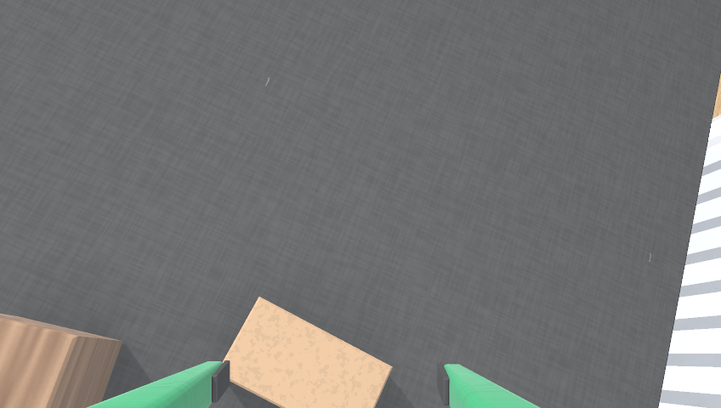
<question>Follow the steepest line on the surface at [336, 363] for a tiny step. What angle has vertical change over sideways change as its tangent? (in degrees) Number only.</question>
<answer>0</answer>
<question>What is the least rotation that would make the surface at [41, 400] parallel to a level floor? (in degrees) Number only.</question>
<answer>0</answer>
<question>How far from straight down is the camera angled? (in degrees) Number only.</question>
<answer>19</answer>
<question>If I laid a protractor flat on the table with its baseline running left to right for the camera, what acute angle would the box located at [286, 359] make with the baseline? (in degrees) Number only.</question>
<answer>26</answer>
